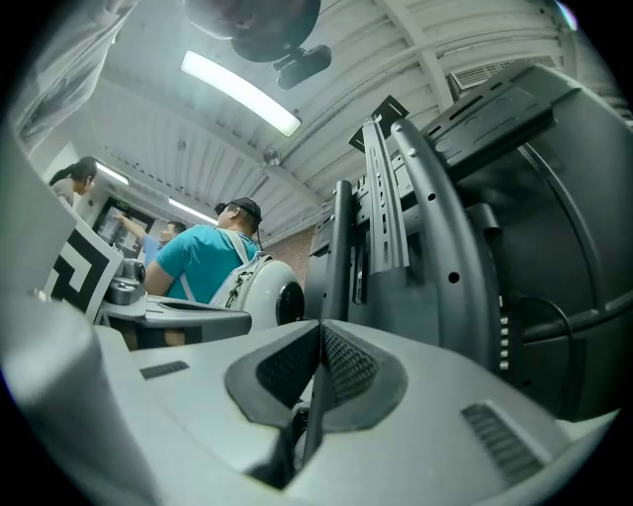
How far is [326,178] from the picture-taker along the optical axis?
6.556 ft

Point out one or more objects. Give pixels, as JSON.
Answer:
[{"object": "curved stand pole", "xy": [435, 218]}]

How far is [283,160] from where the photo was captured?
5.821 feet

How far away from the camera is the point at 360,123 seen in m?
1.223

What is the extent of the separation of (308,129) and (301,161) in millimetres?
450

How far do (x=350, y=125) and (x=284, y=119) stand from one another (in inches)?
28.55

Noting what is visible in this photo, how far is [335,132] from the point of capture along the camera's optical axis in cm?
137.0

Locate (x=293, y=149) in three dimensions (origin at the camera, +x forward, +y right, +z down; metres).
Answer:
(1.616, -0.320, -1.241)

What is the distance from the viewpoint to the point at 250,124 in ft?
4.219

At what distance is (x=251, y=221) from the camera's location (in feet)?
2.269

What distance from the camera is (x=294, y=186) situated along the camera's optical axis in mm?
2006

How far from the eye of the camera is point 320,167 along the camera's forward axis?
184.0cm

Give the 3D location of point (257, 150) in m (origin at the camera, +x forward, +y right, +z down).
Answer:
(1.595, -0.775, -1.259)
